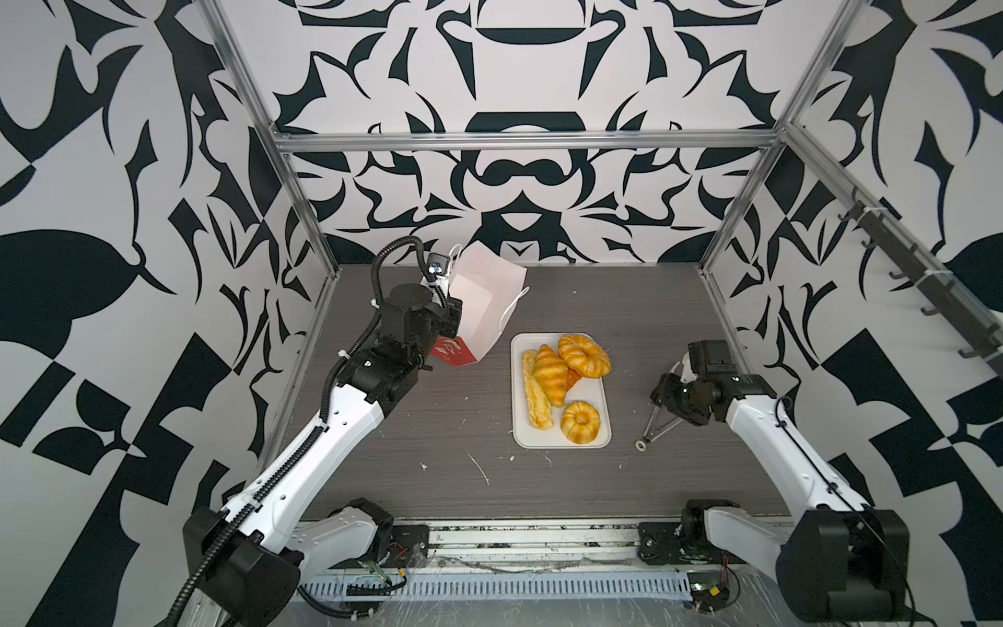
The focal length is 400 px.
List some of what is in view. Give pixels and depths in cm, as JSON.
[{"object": "long yellow fake bread", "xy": [540, 416], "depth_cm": 88.8}, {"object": "round fluted yellow bun", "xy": [580, 421], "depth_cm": 89.3}, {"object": "white slotted cable duct", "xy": [378, 584], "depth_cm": 73.7}, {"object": "aluminium cage frame", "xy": [290, 387], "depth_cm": 102.9}]
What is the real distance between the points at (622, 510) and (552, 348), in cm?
36.8
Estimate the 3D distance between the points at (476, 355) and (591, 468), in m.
0.373
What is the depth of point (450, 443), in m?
0.886
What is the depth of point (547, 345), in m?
0.973
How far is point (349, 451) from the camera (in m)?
0.485
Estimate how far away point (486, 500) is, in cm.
81.2
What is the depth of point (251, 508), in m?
0.395
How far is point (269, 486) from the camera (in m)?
0.408
